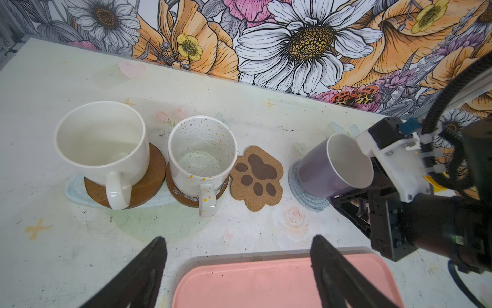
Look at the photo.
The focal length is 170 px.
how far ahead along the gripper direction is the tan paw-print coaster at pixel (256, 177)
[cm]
The axial distance from the jaws to the tan paw-print coaster at pixel (256, 177) is 21.7 cm.
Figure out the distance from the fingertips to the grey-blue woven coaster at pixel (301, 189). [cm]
The distance separating the grey-blue woven coaster at pixel (301, 189) from the fingertips is 29.2 cm.
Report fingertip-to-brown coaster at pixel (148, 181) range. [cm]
From the fingertips, the distance to the brown coaster at pixel (148, 181) comes to 22.8 cm.
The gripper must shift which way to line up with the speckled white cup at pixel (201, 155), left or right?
With the gripper as reference, the speckled white cup at pixel (201, 155) sits to the left.
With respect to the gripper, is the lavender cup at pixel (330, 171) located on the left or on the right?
In this image, the lavender cup at pixel (330, 171) sits on the gripper's right.
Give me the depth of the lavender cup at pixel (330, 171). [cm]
The depth at the lavender cup at pixel (330, 171) is 26.1 cm.
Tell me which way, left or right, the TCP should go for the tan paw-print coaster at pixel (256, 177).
To line up with the tan paw-print coaster at pixel (256, 177), the gripper must shift right.
